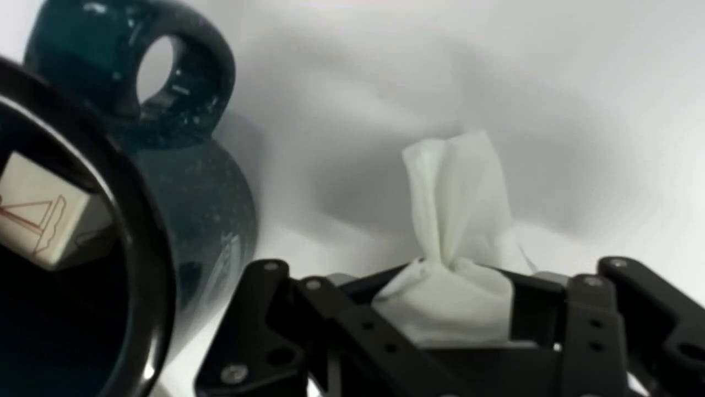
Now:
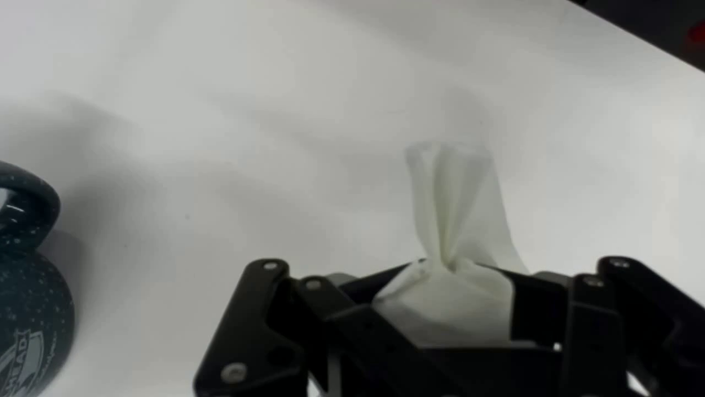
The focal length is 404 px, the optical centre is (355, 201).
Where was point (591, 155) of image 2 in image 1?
out of view
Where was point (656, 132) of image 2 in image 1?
out of view
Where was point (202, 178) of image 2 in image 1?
[404, 46]
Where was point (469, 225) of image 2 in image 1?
moved
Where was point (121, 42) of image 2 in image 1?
out of view
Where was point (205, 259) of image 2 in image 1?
[406, 156]
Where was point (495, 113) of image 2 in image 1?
out of view
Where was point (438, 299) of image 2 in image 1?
moved
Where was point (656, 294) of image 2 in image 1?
on the gripper
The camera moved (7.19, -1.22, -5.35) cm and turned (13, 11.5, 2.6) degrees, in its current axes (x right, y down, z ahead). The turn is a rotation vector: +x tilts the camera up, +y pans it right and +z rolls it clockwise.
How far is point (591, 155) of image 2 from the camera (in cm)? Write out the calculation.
Same point in image 1: out of view, so can't triangulate
Depth ≈ 26.7 cm
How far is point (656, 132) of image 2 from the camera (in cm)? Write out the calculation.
Same point in image 1: out of view, so can't triangulate
Depth ≈ 27.5 cm
